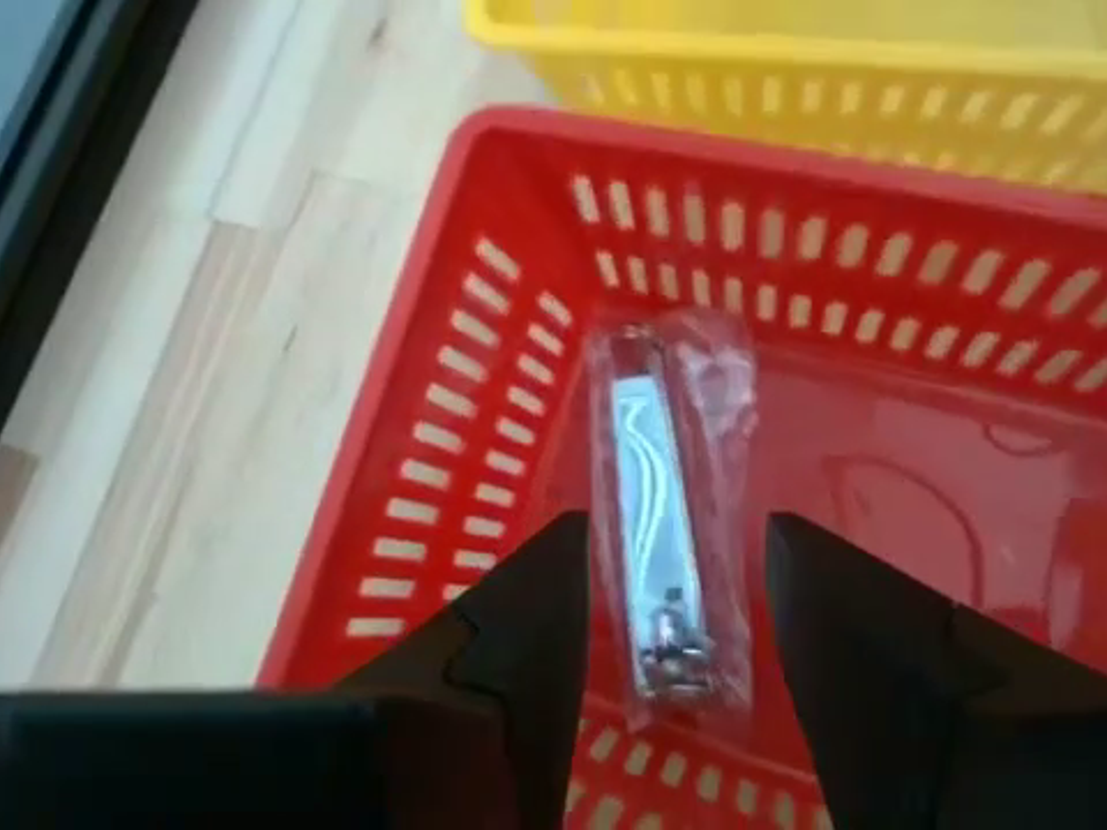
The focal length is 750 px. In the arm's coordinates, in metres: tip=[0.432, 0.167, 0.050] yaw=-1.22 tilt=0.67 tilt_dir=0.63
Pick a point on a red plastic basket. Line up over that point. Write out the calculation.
Red plastic basket: pixel (1052, 367)
Going straight down, the gripper lands at: (713, 577)
Offset right in the picture: about 0.067 m
Offset up in the picture: about 0.036 m
Picture right, in the arm's axes = (cos(yaw), sin(yaw)) = (cos(-1.22), sin(-1.22)) = (0.344, -0.939)
Picture up, in the arm's axes = (-sin(yaw), cos(yaw)) = (0.939, 0.344)
Move = offset right * picture right + offset up * picture up = 0.067 * (0.344, -0.939) + 0.036 * (0.939, 0.344) = (0.057, -0.051) m
New position = tip + move = (0.432, 0.167) + (0.057, -0.051) = (0.489, 0.116) m
Length of the move = sqrt(0.057^2 + (-0.051)^2) = 0.076 m
Lined up before moving (within 0.02 m)? 0.076 >= 0.02, so no
